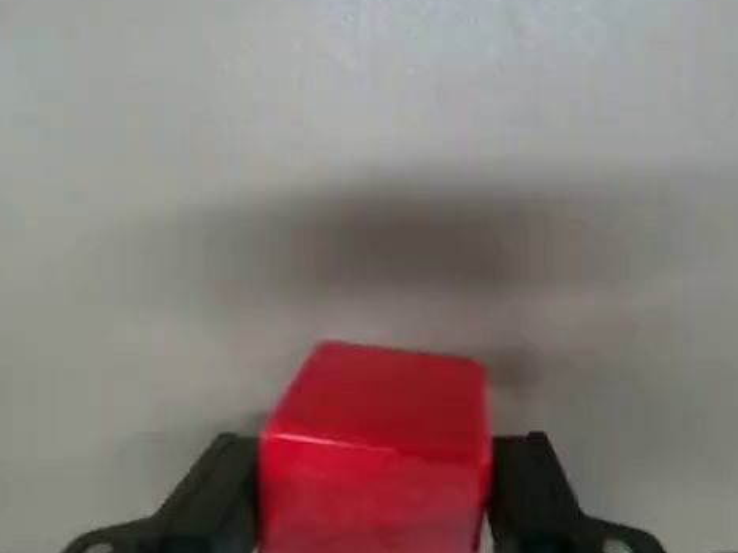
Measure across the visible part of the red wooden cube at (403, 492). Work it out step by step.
Physical span ≈ 4.4 cm
Endpoints: (260, 475), (484, 502)
Span in the image = sqrt((484 - 260)^2 + (502 - 475)^2) = 226 px
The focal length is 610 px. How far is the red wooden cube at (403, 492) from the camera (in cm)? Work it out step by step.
Depth = focal length * physical span / span in the image = 610 * 4.4 / 226 = 11.9 cm
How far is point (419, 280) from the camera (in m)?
0.165
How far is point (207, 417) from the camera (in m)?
0.178
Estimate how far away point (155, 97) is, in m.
0.159
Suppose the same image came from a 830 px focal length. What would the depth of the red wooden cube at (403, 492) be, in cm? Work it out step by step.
Depth = focal length * physical span / span in the image = 830 * 4.4 / 226 = 16.2 cm
